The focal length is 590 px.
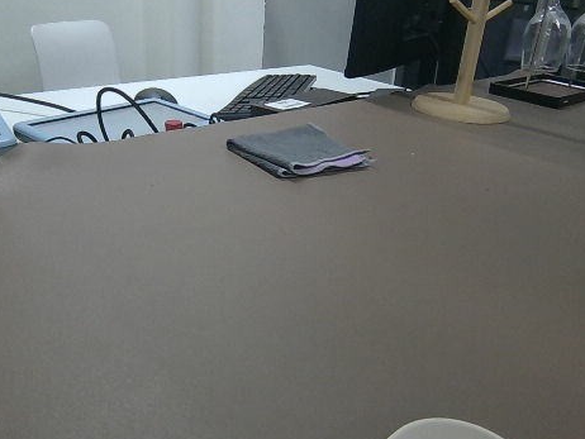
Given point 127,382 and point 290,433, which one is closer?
point 290,433

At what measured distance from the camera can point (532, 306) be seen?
411 mm

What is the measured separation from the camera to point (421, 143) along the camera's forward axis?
0.757m

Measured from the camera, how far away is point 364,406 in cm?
30.5

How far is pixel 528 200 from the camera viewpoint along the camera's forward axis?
1.968 ft

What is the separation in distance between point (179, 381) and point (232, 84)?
1239mm

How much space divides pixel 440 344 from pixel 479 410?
58 mm

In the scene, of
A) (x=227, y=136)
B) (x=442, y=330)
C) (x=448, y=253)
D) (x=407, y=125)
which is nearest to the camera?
(x=442, y=330)

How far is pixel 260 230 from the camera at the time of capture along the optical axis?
48.8cm

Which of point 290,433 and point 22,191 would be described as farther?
point 22,191

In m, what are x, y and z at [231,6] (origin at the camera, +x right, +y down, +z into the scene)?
(-0.251, -0.869, 2.414)

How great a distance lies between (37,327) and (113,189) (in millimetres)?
222

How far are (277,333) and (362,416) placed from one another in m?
0.080

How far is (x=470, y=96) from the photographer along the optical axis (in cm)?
97.8

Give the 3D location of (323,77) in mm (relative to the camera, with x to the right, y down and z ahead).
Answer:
(84, -384, 1603)

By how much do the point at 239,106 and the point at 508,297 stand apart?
0.859 m

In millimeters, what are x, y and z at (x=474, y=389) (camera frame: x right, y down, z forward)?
(100, 93, 325)

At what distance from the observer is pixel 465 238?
0.505m

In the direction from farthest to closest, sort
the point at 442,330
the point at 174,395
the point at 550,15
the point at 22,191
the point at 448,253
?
the point at 550,15 > the point at 22,191 > the point at 448,253 > the point at 442,330 > the point at 174,395

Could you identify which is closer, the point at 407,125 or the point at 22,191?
the point at 22,191

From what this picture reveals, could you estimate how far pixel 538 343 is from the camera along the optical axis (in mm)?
370

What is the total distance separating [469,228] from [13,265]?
1.219 ft

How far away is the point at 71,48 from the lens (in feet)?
6.948
